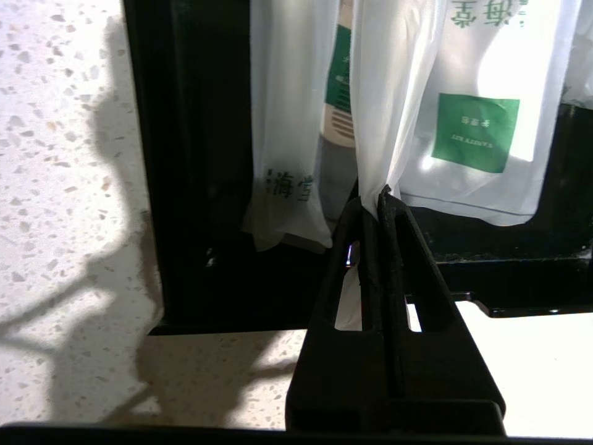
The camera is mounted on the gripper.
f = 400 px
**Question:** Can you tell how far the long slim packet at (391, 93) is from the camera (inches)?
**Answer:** Around 5.2 in.

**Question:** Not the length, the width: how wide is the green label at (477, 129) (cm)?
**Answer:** Maybe 2.9 cm.

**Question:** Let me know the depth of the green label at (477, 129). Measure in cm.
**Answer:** It's 15.7 cm away.

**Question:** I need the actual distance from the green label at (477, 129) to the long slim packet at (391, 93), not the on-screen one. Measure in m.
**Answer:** Looks like 0.045 m.

